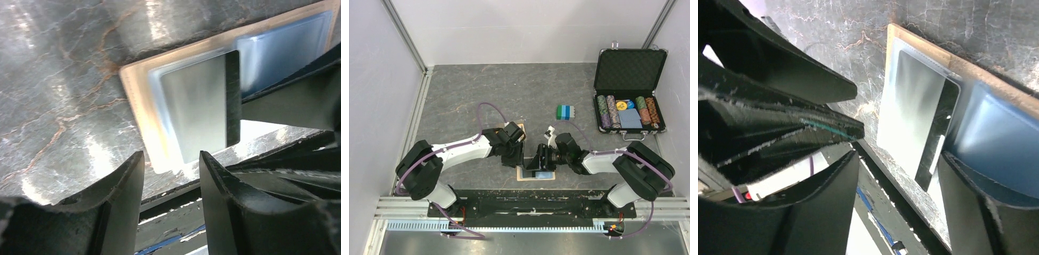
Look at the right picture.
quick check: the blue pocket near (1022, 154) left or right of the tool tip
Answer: Right
